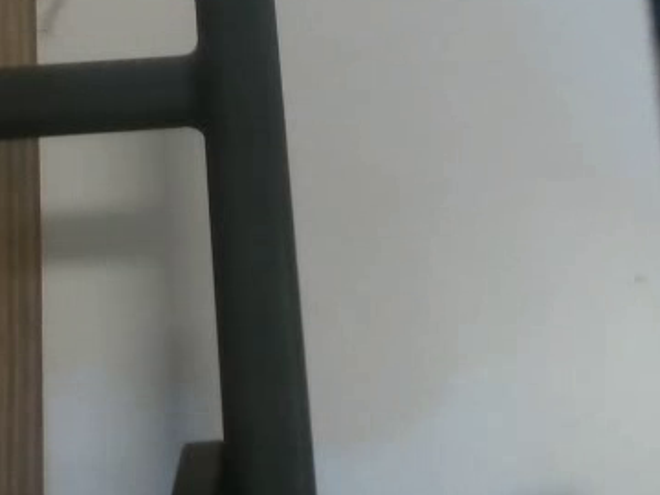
Depth of the spot near (246, 285) from the viewer?
Answer:
The spot near (246, 285) sits about 16.7 cm away.
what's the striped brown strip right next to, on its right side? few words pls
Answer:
a pale, whitish surface
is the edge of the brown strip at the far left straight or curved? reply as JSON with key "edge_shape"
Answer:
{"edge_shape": "straight"}
Would the point at (92, 140) be more than 10 cm from the camera in this shot?
Answer:
yes
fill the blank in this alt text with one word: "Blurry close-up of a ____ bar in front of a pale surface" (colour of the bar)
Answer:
dark
